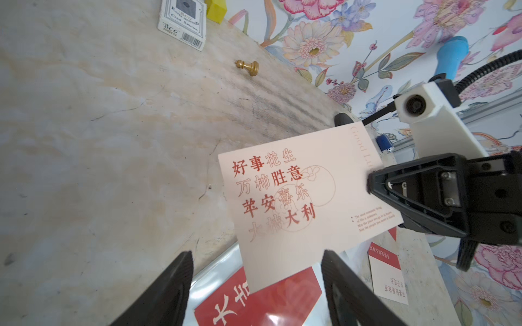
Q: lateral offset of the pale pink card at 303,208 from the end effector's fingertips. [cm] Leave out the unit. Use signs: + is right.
+3.3
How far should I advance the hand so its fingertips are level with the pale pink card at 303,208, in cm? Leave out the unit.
4.2
